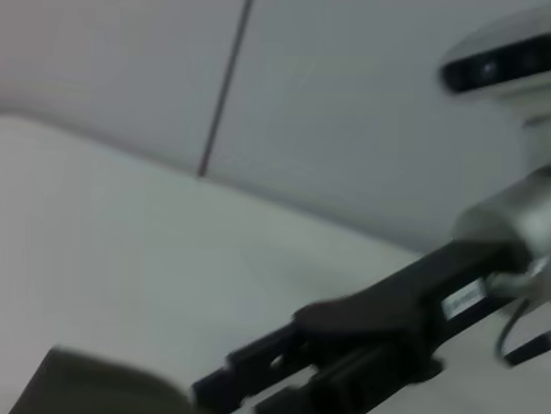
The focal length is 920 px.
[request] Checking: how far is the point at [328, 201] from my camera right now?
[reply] 767 mm
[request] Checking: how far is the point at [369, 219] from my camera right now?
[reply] 765 mm
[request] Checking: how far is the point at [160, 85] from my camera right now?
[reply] 762 mm
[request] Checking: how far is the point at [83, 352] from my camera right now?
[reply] 482 mm
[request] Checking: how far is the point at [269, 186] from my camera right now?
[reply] 771 mm
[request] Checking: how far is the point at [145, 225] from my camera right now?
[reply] 652 mm
